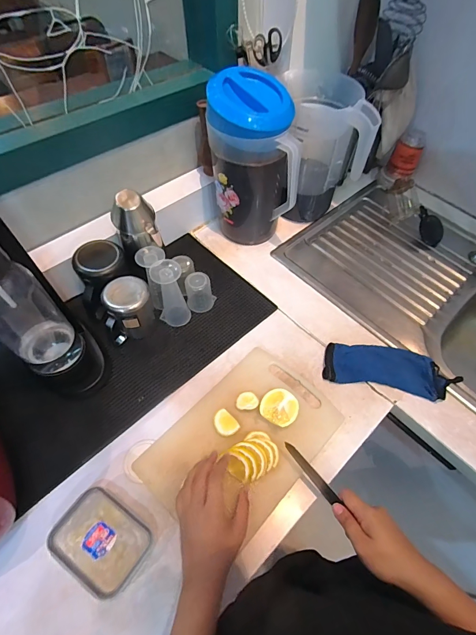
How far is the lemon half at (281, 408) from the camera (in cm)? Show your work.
Edges: (258, 408), (299, 408)
Physical span ≈ 7.0 cm
Span in the image = 299 - 258 = 41 px
Focal length ≈ 330 px
Depth = focal length * physical span / span in the image = 330 * 7.0 / 41 = 56.3 cm
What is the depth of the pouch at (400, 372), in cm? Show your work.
Edges: (324, 354), (462, 381)
Physical span ≈ 26.3 cm
Span in the image = sqrt((462 - 324)^2 + (381 - 354)^2) = 141 px
Depth = focal length * physical span / span in the image = 330 * 26.3 / 141 = 61.6 cm
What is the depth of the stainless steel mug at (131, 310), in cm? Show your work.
Edges: (119, 277), (135, 339)
Physical span ≈ 11.8 cm
Span in the image = sqrt((135 - 119)^2 + (339 - 277)^2) = 64 px
Depth = focal length * physical span / span in the image = 330 * 11.8 / 64 = 60.8 cm
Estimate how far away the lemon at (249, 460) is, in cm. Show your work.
Edges: (230, 474), (274, 442)
Physical span ≈ 8.5 cm
Span in the image = sqrt((274 - 230)^2 + (474 - 442)^2) = 54 px
Depth = focal length * physical span / span in the image = 330 * 8.5 / 54 = 51.9 cm
